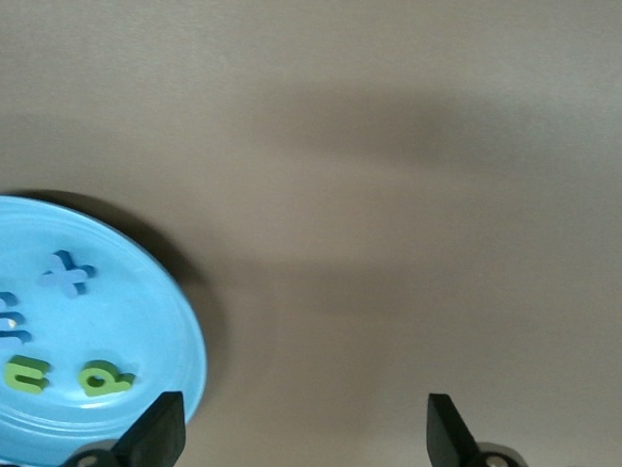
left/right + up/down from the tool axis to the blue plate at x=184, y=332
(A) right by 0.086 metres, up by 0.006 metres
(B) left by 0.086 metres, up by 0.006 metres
B
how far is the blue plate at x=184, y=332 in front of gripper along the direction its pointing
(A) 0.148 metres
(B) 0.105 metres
B
